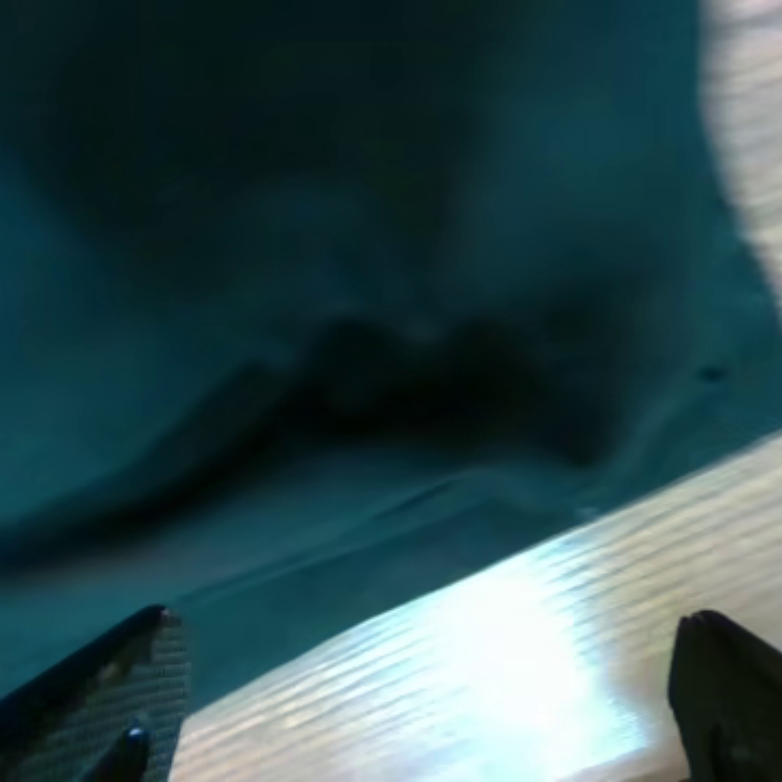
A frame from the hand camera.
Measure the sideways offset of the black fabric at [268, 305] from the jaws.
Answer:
Left 0.04 m
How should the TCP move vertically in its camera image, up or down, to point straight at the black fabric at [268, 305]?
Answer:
Up
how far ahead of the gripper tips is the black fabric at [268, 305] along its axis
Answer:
0.08 m
